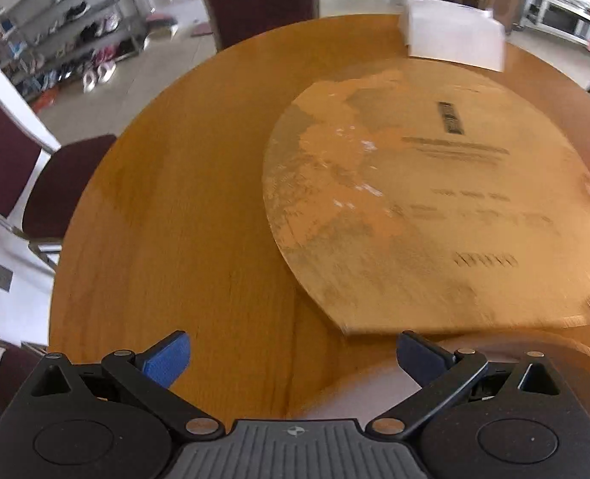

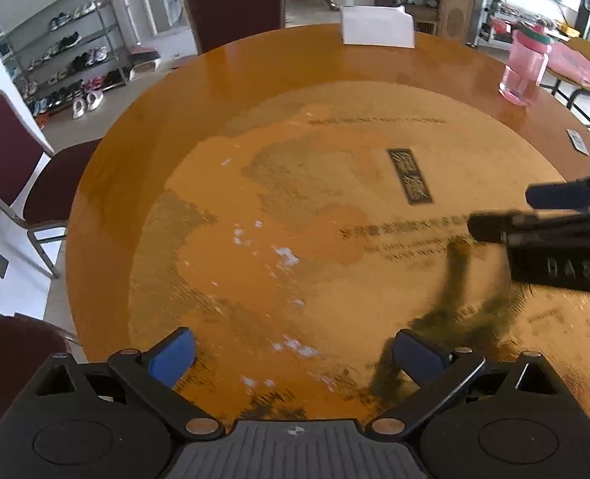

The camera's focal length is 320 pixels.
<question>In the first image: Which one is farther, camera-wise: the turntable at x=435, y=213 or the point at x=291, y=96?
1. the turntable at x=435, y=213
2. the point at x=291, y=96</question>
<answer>2. the point at x=291, y=96</answer>
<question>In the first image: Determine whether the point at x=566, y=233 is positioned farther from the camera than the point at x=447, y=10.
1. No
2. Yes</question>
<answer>1. No</answer>
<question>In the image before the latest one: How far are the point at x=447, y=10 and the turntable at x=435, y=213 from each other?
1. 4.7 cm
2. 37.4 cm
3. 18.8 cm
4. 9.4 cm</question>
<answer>2. 37.4 cm</answer>
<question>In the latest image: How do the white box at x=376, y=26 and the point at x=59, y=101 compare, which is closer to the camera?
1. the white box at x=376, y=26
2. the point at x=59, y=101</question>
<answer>1. the white box at x=376, y=26</answer>
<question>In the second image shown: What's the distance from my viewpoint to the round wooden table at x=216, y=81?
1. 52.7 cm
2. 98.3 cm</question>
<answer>1. 52.7 cm</answer>
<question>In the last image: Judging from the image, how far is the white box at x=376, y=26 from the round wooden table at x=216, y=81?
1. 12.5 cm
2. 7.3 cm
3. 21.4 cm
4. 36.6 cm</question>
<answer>4. 36.6 cm</answer>
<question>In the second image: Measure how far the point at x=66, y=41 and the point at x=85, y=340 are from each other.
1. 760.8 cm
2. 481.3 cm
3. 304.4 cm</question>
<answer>3. 304.4 cm</answer>
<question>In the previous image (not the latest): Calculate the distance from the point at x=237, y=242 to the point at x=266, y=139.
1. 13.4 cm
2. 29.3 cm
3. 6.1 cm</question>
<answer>1. 13.4 cm</answer>
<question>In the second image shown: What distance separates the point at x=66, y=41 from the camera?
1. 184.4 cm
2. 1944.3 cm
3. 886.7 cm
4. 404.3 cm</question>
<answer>1. 184.4 cm</answer>
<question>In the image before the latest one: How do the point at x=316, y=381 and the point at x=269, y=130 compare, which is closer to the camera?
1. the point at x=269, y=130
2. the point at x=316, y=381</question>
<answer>2. the point at x=316, y=381</answer>
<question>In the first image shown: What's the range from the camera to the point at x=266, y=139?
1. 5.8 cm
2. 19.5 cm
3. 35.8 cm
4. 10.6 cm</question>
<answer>3. 35.8 cm</answer>
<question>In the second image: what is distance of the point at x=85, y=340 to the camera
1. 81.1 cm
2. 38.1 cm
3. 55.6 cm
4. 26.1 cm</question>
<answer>4. 26.1 cm</answer>
